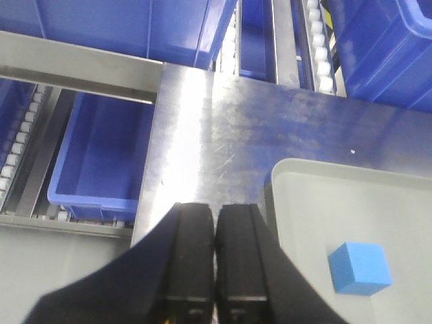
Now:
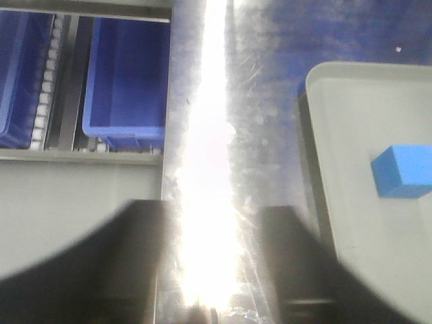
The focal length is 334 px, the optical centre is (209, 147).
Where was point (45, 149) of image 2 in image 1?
[2, 213]
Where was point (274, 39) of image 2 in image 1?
[245, 132]
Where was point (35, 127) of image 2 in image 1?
out of view
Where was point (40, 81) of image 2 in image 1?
[11, 142]
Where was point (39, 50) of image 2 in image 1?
[17, 111]
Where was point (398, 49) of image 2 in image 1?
[352, 151]
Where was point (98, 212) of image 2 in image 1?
[46, 286]
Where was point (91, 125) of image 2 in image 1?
[57, 192]
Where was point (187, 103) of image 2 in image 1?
[162, 184]
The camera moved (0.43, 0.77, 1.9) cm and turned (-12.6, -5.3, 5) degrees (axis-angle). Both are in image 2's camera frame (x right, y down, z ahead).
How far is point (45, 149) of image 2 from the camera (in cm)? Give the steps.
Match in image 1: (2, 213)
Lens distortion: small
Without the rotation = (2, 213) rotated by (12.6, 5.3, -5) degrees = (50, 153)
Parallax in x = 50 - 45 = 5 px, too small to triangulate
Depth ≈ 94.7 cm
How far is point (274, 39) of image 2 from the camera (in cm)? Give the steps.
Match in image 1: (245, 132)
Lens distortion: small
Without the rotation = (245, 132) rotated by (12.6, 5.3, -5) degrees = (274, 51)
Parallax in y = 51 - 39 = 12 px
Pixels from centre = 51 - 147 = -96 px
Depth = (focal length * move down - pixels from centre * move ahead) / parallax = (334 * 0.77 - (-96) * 1.9) / 12 = (257.18 - (-182.4)) / 12 = 439.58 / 12 = 36.6 cm
